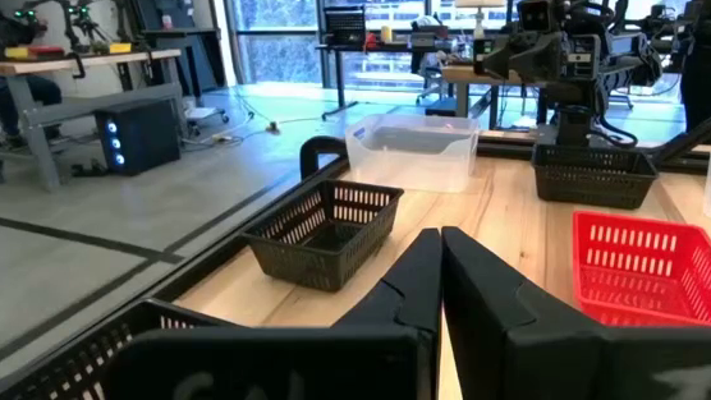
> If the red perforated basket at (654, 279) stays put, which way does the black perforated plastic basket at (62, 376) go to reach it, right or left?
right
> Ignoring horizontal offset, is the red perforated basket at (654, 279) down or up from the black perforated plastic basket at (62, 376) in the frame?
up
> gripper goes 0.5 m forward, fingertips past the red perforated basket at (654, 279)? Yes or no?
yes
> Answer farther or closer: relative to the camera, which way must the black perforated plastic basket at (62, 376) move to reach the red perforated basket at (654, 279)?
farther
